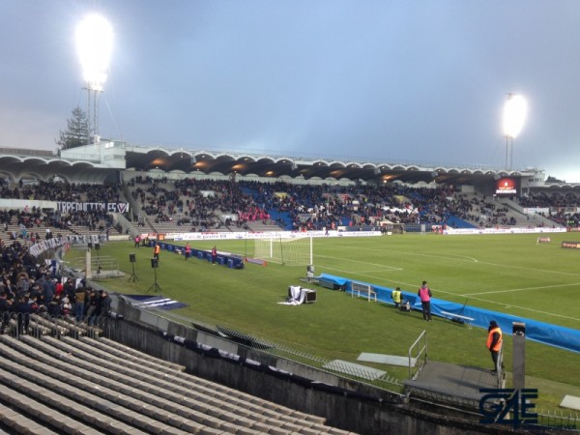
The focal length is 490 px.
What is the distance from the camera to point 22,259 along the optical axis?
84.3 feet

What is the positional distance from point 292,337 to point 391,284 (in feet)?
42.2

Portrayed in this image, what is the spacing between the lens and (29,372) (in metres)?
10.1

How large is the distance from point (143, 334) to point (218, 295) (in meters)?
9.91

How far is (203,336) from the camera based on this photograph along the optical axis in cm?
1291

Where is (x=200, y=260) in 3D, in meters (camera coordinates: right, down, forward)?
(-6.92, 3.33, 37.94)

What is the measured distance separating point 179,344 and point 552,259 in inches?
1448

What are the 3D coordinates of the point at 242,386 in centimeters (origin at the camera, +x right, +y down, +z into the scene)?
(-113, 399, 1159)

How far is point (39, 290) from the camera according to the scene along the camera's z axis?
16.5 m

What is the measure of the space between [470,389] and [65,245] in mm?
37998

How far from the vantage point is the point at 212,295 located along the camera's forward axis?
24.0 meters

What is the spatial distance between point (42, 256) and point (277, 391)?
28.6 meters

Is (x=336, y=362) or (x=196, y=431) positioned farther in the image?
(x=336, y=362)

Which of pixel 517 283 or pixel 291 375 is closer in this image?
pixel 291 375

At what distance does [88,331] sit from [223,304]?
8.41 metres

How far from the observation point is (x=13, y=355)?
1123 cm

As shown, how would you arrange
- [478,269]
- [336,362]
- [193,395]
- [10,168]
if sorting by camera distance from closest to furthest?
1. [193,395]
2. [336,362]
3. [478,269]
4. [10,168]

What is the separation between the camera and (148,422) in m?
7.91

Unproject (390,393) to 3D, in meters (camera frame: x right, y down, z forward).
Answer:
(1.96, 3.46, 9.62)

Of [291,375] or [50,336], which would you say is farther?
[50,336]

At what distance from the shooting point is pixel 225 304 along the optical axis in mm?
21953

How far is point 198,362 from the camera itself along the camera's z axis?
1255 cm

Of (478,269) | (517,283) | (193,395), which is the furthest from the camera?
(478,269)
